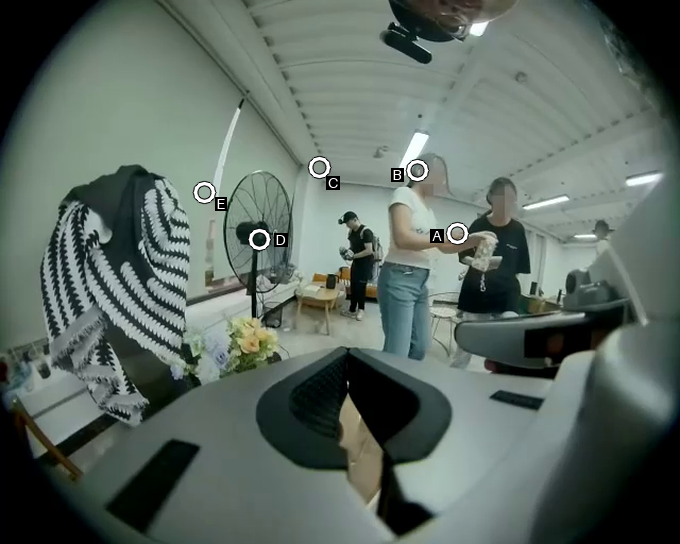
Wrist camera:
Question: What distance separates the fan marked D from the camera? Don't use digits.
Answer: nine hundred forty-four millimetres

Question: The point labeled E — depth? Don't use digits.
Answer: nine hundred ninety-two millimetres

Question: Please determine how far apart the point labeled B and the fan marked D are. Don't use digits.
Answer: one thousand twenty millimetres

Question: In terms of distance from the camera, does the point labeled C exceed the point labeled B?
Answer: yes

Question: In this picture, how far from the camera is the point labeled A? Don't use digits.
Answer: six hundred forty-seven millimetres

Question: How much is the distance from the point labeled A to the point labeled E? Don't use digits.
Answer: one thousand seven hundred fifty-two millimetres

